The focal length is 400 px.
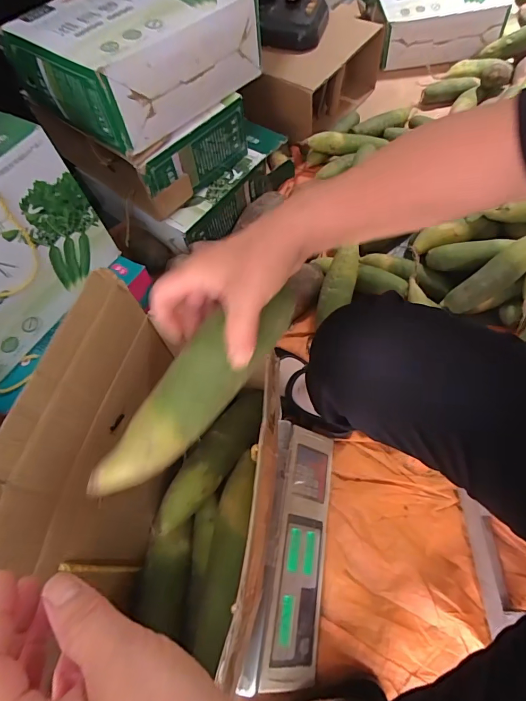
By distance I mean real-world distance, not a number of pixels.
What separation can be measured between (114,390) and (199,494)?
171 millimetres

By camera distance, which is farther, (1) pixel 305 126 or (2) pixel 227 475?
(1) pixel 305 126

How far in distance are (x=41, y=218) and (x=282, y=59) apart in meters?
0.762

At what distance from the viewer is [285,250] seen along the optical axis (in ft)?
0.935

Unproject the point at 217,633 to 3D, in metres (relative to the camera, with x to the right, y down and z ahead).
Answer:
(-0.045, 0.285, 0.428)

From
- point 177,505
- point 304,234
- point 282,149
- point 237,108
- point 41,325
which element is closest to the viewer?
point 304,234

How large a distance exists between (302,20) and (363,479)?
3.639ft

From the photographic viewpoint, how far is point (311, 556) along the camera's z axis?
61.9cm

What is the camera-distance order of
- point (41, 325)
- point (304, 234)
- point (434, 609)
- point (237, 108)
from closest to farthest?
point (304, 234) → point (434, 609) → point (41, 325) → point (237, 108)

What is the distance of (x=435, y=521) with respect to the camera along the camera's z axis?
62.8cm

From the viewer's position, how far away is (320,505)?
65.5 centimetres

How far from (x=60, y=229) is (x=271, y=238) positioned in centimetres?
50.8

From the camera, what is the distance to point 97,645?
0.579ft

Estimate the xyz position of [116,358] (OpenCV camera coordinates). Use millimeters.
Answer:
(-137, 6, 386)

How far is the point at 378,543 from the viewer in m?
0.628

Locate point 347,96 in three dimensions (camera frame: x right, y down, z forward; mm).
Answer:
(255, -760, 1127)

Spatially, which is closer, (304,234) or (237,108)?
(304,234)

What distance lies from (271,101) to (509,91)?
656 millimetres

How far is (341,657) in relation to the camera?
22.98 inches

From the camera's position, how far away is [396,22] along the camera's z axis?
1.072 metres

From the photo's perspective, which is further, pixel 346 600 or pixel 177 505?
pixel 346 600

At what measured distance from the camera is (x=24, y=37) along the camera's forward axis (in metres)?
0.627

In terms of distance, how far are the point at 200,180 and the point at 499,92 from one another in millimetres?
889
